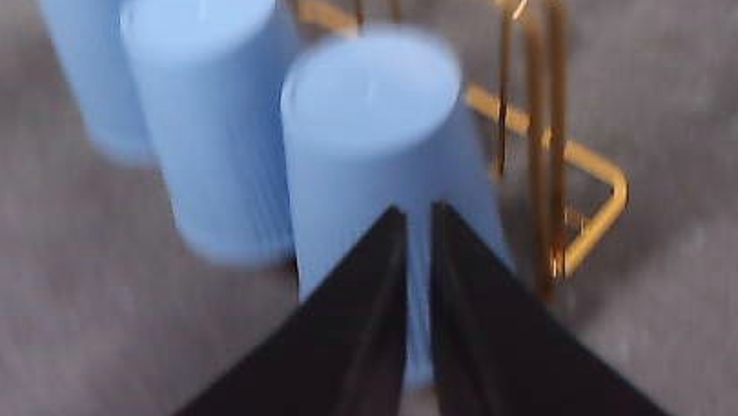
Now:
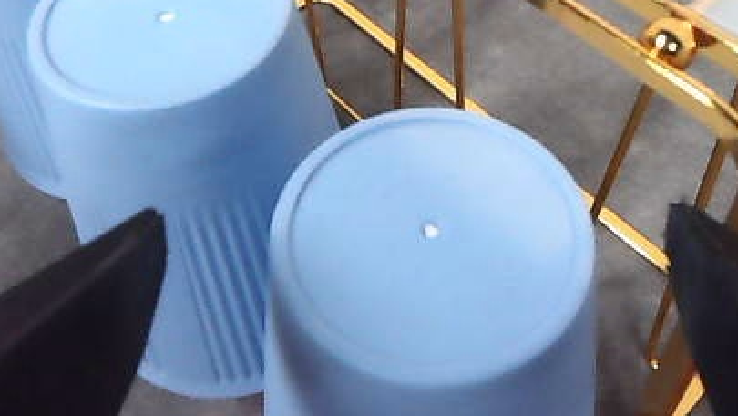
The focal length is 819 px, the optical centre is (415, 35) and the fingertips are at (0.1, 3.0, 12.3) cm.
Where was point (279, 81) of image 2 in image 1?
[276, 41]
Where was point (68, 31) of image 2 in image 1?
[145, 21]
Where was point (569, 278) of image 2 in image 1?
[445, 96]
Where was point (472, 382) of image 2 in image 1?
[392, 151]
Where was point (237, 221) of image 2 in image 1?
[262, 121]
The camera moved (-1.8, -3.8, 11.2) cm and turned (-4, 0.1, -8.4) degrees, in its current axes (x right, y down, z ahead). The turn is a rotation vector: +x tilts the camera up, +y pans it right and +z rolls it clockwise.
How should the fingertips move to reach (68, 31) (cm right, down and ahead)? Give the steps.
Same point in image 1: (145, 21)
Lens distortion: small
Without the rotation = (145, 21) rotated by (4, -0.1, 8.4) degrees = (151, -76)
Parallax in y = -76 - 31 = -107 px
Pixels from centre = -76 - 35 = -111 px
Depth = (focal length * move down - pixels from centre * move ahead) / parallax = (819 * (-3.8) - (-111) * 11.2) / (-107) = (-3112.2 - (-1243.2)) / (-107) = -1869 / (-107) = 17.5 cm
Right of the camera = (x - centre x) * depth / focal length = (68 - 415) * 17.5 / 819 = -7.4 cm
Down from the camera = (y - centre y) * depth / focal length = (31 - 35) * 17.5 / 819 = -0.1 cm
Offset = (right, down, depth) - fingertips = (-7.4, -0.1, 17.5) - (0.1, 3.0, 12.3) = (-7.5, -3.1, 5.2) cm
Between the fingers? no
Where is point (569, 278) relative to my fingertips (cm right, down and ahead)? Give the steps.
Same point in image 1: (445, 96)
Lens distortion: small
Without the rotation = (445, 96) rotated by (4, -0.1, 8.4) degrees = (438, 43)
Parallax in y = 43 - 278 = -235 px
Pixels from centre = 43 - 35 = 8 px
Depth = (focal length * move down - pixels from centre * move ahead) / parallax = (819 * (-3.8) - 8 * 11.2) / (-235) = (-3112.2 - 89.6) / (-235) = -3201.8 / (-235) = 13.6 cm
Right of the camera = (x - centre x) * depth / focal length = (569 - 415) * 13.6 / 819 = 2.6 cm
Down from the camera = (y - centre y) * depth / focal length = (278 - 35) * 13.6 / 819 = 4.0 cm
Offset = (right, down, depth) - fingertips = (2.6, 4.0, 13.6) - (0.1, 3.0, 12.3) = (2.5, 1.0, 1.3) cm
Between the fingers? maybe
